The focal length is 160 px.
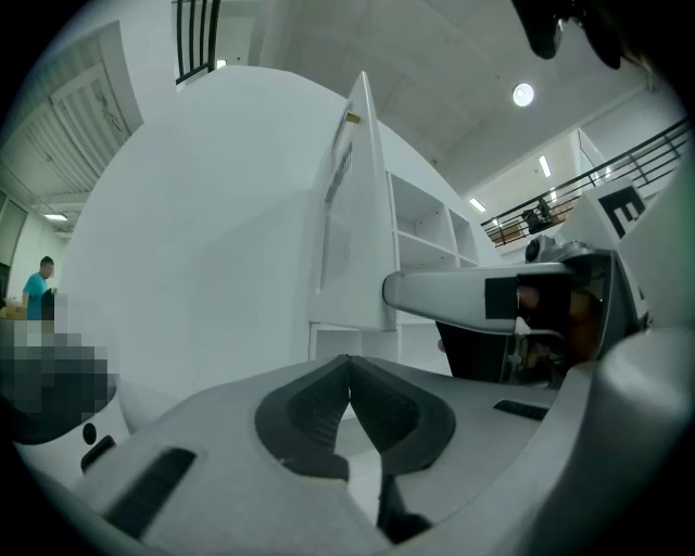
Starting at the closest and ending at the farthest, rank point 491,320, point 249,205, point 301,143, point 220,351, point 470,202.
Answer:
1. point 491,320
2. point 220,351
3. point 249,205
4. point 301,143
5. point 470,202

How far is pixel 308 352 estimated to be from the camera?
36.3 cm

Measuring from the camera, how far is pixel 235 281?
0.531m

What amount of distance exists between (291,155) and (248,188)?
32.2 centimetres

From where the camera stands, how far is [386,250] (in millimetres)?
138

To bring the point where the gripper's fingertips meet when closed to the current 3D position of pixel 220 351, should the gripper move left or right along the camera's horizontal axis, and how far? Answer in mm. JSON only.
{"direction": "left", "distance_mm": 451}

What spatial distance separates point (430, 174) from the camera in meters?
1.404

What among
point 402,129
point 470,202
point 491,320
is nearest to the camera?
point 491,320

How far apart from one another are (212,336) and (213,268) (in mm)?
243

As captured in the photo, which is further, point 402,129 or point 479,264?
point 402,129

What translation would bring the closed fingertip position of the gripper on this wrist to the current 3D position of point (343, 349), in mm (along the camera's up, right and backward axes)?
(-240, -24, -511)

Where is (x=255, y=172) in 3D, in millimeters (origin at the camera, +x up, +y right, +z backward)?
(496, -440, -647)

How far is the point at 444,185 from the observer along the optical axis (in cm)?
149.5

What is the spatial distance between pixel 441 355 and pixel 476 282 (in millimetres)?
1046

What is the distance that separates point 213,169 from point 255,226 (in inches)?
15.53

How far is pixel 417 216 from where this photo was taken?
95.0 centimetres

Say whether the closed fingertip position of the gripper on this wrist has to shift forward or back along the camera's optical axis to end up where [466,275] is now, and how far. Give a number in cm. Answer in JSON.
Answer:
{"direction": "back", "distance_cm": 3.8}

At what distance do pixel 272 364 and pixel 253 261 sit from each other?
15.42 inches

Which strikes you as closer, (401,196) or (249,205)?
(249,205)

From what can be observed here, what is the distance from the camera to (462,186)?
3634 millimetres

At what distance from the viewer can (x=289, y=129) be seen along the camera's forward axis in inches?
30.99

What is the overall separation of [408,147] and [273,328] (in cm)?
197.8

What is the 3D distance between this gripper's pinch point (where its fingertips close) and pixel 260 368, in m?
0.583

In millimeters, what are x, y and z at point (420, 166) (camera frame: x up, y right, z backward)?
(1063, 709, -1347)

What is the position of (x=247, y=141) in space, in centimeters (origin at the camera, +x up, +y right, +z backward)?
(72.9, -54.7, -65.7)

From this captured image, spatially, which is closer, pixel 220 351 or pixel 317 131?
pixel 220 351

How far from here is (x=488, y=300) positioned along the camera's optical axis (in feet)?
0.208
